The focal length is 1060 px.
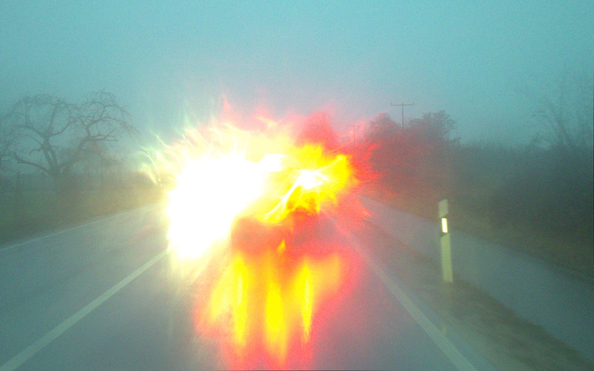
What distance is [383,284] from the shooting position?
1416 centimetres

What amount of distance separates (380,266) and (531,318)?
4.89m

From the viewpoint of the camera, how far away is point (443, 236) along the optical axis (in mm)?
13853

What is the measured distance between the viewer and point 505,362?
8.41m

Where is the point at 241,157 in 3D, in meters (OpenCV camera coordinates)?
(-1.01, -0.45, 20.20)

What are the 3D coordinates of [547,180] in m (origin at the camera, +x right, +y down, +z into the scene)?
(6.96, -0.03, 29.23)

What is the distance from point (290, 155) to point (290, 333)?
3.38 meters

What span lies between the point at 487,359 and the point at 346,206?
11.7m

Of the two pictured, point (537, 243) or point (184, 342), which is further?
point (537, 243)

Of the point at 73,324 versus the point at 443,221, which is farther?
the point at 443,221

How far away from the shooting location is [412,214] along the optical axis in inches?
549

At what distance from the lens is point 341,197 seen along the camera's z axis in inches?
802

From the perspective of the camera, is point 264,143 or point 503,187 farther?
point 503,187

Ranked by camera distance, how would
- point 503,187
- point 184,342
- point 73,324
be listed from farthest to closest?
point 503,187
point 73,324
point 184,342

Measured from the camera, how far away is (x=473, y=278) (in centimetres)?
1385

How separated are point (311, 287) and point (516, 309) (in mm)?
8648

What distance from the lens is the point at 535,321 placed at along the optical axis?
1134 cm

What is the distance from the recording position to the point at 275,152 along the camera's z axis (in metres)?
20.4

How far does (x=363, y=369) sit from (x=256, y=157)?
12352mm

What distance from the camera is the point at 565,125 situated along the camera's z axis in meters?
24.0

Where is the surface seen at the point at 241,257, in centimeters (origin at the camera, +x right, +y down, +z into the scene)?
(-103, 143, 2026)

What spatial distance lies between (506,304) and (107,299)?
4642 mm

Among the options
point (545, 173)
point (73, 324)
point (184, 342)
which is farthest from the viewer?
point (545, 173)
